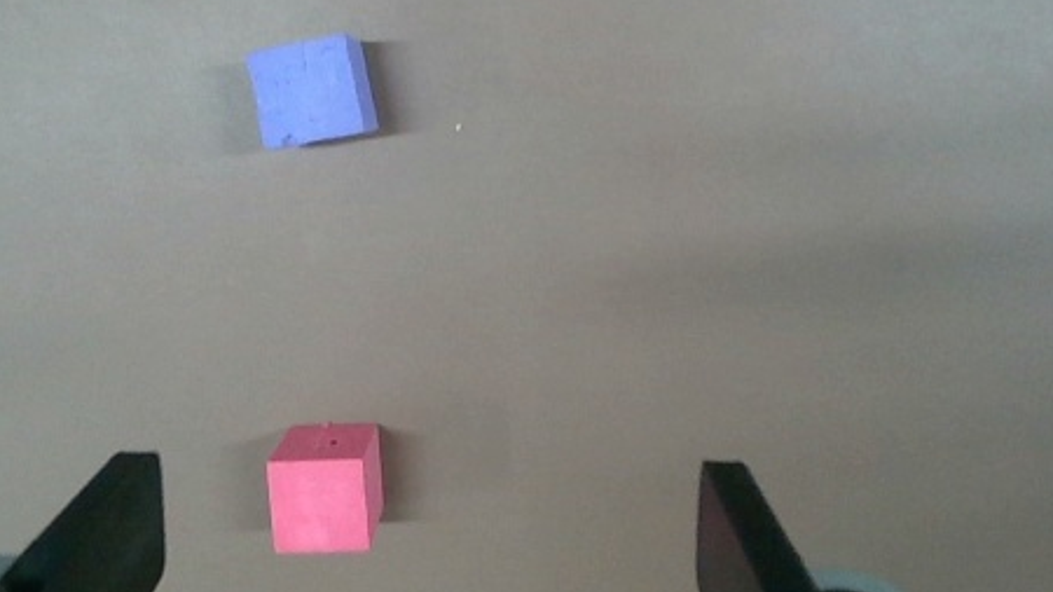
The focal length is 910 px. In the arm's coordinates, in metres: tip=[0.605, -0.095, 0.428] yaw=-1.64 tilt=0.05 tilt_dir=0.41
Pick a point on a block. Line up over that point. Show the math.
Block: pixel (324, 464)
Where the gripper would land: (492, 237)
Gap right in the picture ≈ -0.103 m
Gap up in the picture ≈ -0.130 m
Picture right, in the arm's axes = (cos(yaw), sin(yaw)) = (cos(-1.64), sin(-1.64)) = (-0.069, -0.998)
Picture up, in the arm's axes = (-sin(yaw), cos(yaw)) = (0.998, -0.069)
Move = gap right × picture right + gap up × picture up = -0.103 × (-0.069, -0.998) + (-0.130) × (0.998, -0.069) = (-0.123, 0.112) m
Goal = tip + move = (0.605, -0.095) + (-0.123, 0.112) = (0.482, 0.017) m
Length of the move = √((-0.123)² + 0.112²) = 0.166 m
Lined up before the move (within 0.02 m)? 0.166 ≥ 0.02, so no
